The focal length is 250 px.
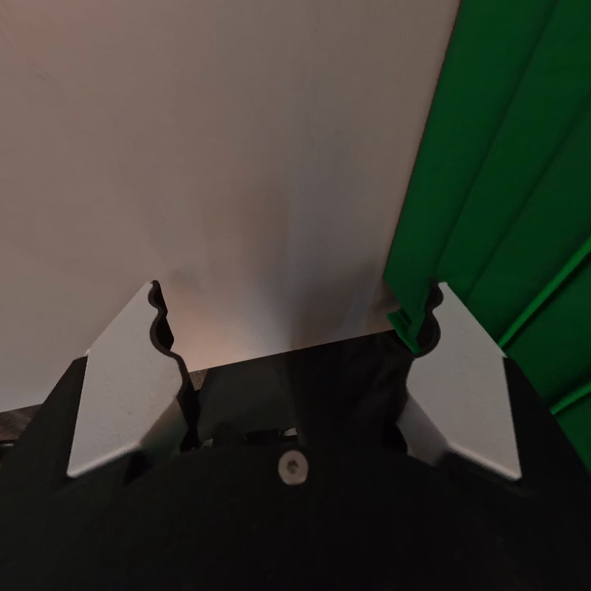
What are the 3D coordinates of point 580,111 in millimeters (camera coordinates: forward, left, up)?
(71, -82, 53)

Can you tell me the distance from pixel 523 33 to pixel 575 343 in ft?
0.342

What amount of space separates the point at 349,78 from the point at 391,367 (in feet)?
0.789

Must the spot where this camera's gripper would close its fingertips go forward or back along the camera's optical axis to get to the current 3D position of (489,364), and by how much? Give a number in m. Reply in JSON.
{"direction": "back", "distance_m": 0.076}

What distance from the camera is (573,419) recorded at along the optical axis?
0.091m

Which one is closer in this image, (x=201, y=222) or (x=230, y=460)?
(x=230, y=460)

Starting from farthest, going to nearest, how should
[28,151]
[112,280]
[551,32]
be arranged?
[112,280] → [28,151] → [551,32]

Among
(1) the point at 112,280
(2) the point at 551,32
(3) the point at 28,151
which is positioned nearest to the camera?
(2) the point at 551,32

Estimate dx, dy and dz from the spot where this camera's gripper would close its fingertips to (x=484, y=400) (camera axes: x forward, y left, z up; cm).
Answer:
(-8.6, -5.0, -4.3)

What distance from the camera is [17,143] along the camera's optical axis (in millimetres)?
94

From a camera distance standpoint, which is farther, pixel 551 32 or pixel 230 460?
pixel 551 32

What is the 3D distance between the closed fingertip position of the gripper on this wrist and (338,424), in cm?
17.1

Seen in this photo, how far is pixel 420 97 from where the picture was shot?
118 mm

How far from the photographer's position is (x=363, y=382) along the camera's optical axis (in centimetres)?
25.4

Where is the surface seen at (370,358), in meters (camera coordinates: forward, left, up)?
(0.261, -0.079, -0.067)

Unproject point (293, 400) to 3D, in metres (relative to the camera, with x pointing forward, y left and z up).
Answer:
(0.255, 0.002, -0.109)

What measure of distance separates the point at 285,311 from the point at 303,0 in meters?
0.158

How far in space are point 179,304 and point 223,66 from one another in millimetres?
126

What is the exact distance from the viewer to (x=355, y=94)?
11.1 cm

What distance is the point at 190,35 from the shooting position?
87 mm

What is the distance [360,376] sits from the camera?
0.838ft

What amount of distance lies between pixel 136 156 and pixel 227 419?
232 mm

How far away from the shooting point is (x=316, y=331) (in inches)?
8.65

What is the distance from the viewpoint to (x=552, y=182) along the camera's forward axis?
8.0cm

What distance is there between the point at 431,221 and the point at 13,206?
0.649 feet

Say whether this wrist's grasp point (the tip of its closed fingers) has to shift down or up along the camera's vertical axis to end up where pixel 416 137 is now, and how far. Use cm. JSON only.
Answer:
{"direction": "up", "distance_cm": 6.7}
